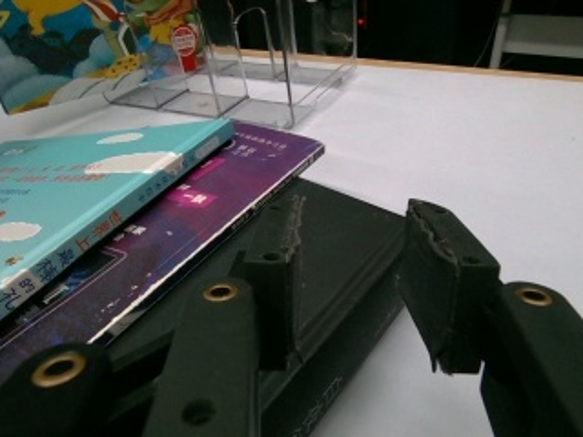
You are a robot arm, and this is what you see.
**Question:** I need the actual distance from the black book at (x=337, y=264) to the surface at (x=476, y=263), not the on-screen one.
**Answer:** ~0.094 metres

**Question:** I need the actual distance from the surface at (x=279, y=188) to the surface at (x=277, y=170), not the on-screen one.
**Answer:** ~0.012 metres

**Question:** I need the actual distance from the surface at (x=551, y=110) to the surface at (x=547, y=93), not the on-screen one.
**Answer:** ~0.036 metres

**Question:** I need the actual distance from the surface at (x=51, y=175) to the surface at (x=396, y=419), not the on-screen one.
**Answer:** ~0.226 metres

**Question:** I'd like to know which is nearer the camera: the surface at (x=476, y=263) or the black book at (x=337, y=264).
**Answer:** the surface at (x=476, y=263)

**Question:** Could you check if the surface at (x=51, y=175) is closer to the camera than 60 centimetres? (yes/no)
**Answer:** yes

